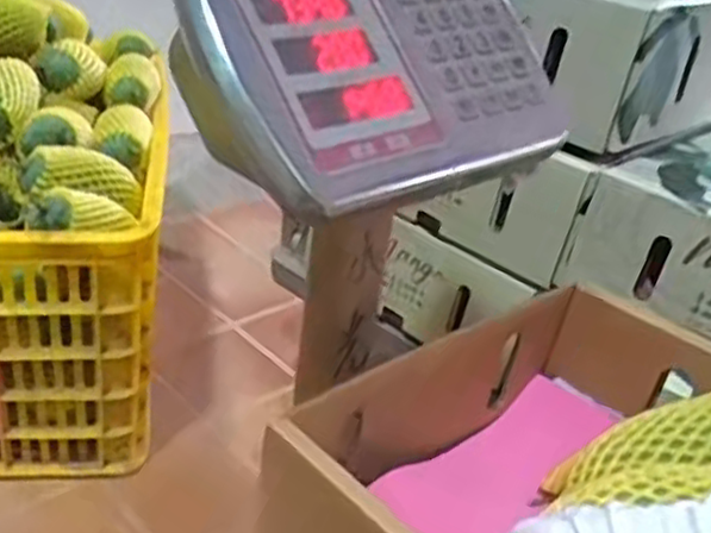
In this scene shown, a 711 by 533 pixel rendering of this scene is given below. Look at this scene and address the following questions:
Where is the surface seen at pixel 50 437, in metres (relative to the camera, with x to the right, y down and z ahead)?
(-0.329, 0.185, 0.847)

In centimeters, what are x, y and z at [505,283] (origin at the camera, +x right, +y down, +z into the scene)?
(14.6, 1.8, 84.2)

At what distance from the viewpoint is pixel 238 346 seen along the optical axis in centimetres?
116.0

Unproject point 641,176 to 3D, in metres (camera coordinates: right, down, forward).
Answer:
(0.240, -0.076, 0.742)

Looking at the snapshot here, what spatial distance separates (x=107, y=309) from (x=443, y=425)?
0.354 meters

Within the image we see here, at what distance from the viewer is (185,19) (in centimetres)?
41.4

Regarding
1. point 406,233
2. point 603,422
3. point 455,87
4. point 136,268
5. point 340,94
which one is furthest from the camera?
point 406,233

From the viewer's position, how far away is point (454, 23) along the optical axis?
0.522 meters

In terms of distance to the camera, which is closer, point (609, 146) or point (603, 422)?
point (603, 422)

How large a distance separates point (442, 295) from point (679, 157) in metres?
0.255

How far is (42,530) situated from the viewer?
0.812 meters

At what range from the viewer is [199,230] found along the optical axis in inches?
59.24

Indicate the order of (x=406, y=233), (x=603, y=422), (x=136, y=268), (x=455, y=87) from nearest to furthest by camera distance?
(x=455, y=87)
(x=603, y=422)
(x=136, y=268)
(x=406, y=233)

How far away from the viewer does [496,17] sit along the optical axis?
21.44 inches

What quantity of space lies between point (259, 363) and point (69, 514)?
1.223 feet

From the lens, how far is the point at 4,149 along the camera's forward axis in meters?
0.818

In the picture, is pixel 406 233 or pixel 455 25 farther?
pixel 406 233

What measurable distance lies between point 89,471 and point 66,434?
0.184ft

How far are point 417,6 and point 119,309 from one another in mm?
429

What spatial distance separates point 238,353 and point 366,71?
2.454ft

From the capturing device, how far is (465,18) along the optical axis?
0.529 m

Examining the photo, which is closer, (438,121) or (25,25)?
(438,121)

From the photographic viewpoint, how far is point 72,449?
0.871 meters
